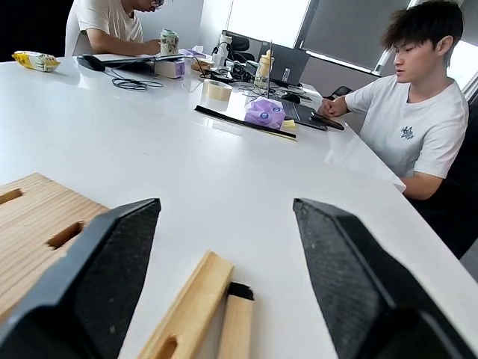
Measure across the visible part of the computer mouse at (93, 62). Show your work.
Real size ≈ 8.9 cm
Edges: (78, 57), (105, 67)
Size in the image = sqrt((105 - 78)^2 + (67 - 57)^2) = 29 px
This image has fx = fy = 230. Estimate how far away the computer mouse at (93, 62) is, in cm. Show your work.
Depth = focal length * real size / size in the image = 230 * 8.9 / 29 = 70.6 cm
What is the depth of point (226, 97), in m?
0.703
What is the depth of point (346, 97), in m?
1.003
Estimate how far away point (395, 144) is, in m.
0.829
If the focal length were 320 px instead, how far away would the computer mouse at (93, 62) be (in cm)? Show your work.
Depth = focal length * real size / size in the image = 320 * 8.9 / 29 = 98.2 cm
